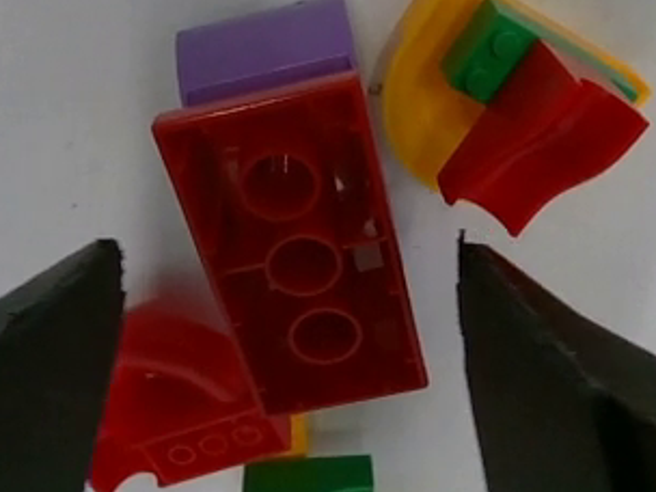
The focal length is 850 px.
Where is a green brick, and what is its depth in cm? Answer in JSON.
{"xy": [495, 42], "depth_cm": 14.4}
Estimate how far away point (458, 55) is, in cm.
15.1
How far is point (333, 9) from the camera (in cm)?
15.3
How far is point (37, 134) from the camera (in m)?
0.171
